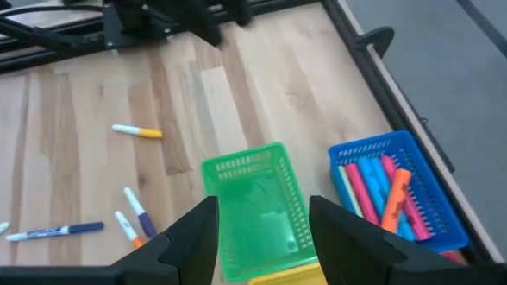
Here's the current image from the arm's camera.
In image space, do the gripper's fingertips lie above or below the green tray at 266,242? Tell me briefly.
The gripper's fingertips appear above the green tray at 266,242 in the image.
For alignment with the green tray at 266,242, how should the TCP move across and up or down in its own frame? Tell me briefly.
28 mm right and 185 mm down, roughly.
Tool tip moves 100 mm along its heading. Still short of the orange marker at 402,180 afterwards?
Yes
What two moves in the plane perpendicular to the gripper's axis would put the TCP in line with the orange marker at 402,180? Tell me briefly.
Move 205 mm right and 101 mm down.
